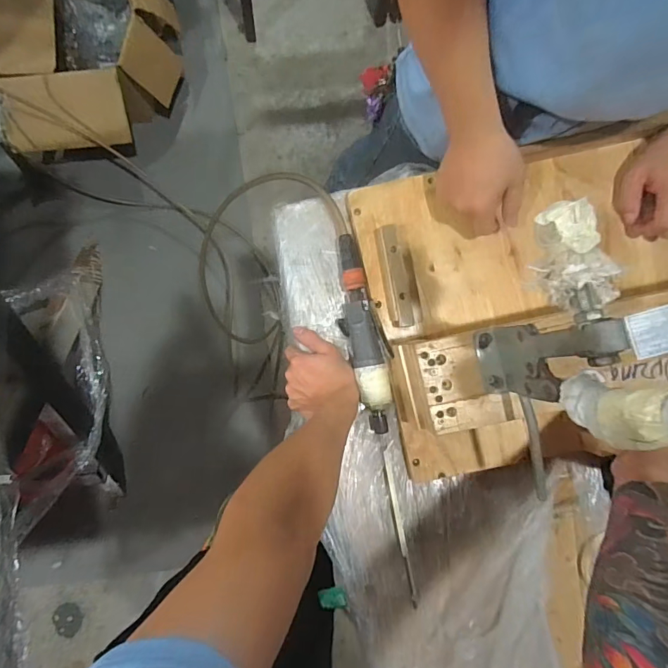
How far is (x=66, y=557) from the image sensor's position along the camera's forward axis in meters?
1.272

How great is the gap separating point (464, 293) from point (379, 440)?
22.3 centimetres

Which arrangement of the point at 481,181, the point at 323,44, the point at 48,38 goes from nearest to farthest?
the point at 481,181
the point at 48,38
the point at 323,44

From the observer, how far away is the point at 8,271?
4.127 feet

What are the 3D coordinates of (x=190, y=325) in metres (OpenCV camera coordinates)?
(-0.487, -0.031, 1.365)

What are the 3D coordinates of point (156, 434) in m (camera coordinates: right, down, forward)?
(-0.601, 0.334, 1.374)

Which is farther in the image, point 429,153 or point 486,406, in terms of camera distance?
point 429,153

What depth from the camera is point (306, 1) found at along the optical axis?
4.278 ft

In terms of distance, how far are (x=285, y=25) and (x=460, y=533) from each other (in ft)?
4.840

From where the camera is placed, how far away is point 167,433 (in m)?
1.384

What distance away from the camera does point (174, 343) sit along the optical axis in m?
1.362

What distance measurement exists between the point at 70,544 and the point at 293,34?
1771 millimetres

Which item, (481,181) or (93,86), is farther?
(93,86)

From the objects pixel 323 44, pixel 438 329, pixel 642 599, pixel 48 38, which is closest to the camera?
pixel 642 599

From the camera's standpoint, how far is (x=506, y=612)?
569 millimetres

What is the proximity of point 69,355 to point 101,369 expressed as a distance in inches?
4.55

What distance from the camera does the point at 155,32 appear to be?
3.623ft

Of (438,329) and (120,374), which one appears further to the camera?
(120,374)

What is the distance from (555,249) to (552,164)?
0.337 metres

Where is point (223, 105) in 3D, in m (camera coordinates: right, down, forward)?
(-0.363, -0.742, 1.296)

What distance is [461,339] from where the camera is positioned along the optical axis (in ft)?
1.603

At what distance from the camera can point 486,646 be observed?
22.41 inches

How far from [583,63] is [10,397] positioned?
1055 millimetres
